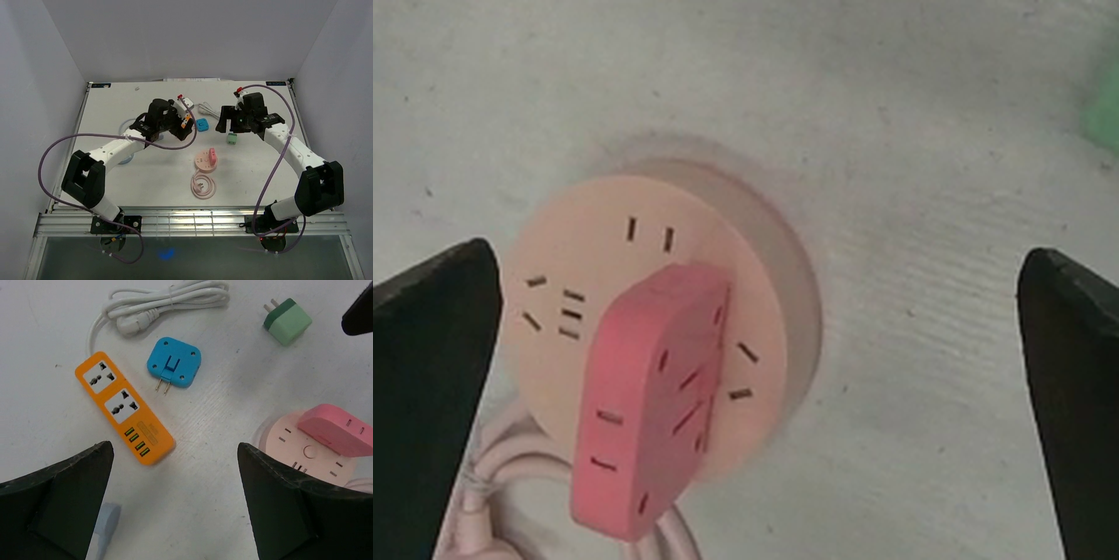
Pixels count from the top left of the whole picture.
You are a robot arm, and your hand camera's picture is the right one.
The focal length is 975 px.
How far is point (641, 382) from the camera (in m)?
0.232
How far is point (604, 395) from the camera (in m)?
0.235
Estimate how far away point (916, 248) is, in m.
0.293
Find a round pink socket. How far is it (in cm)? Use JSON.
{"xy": [778, 266], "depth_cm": 28.9}
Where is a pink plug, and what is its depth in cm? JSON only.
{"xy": [654, 395], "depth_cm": 23.8}
